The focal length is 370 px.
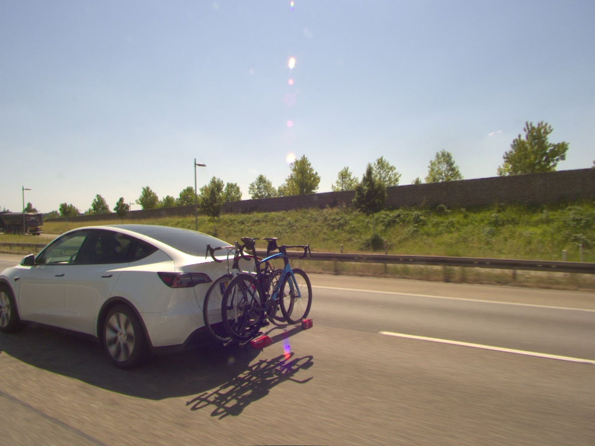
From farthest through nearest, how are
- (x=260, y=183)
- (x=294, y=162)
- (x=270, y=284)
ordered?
1. (x=260, y=183)
2. (x=294, y=162)
3. (x=270, y=284)

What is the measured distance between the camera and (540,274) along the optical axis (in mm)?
12577

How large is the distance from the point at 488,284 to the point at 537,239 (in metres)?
14.8

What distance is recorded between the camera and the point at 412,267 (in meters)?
15.5

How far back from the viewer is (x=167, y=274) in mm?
3805

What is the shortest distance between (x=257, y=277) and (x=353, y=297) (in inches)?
214

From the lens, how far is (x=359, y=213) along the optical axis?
3370 centimetres

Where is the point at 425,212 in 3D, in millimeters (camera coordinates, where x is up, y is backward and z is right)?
(800, -29880, 10277)

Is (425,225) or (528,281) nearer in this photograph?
(528,281)

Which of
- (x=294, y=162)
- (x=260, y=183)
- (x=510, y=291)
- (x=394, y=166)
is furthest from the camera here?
(x=260, y=183)

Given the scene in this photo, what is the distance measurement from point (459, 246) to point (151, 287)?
24227 mm

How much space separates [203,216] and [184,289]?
152 feet

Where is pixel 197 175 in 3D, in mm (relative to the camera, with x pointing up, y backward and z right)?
(3095, -24914, -6907)

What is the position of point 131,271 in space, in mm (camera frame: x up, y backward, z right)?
(-533, -4134, -1922)

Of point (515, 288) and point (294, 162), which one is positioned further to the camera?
point (294, 162)

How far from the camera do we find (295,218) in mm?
37329

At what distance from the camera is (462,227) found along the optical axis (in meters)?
26.7

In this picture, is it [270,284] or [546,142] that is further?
[546,142]

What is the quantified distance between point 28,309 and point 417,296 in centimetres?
772

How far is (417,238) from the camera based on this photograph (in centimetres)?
2741

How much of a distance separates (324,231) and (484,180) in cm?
1332

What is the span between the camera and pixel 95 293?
4.28 meters

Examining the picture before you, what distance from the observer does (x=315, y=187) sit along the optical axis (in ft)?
134
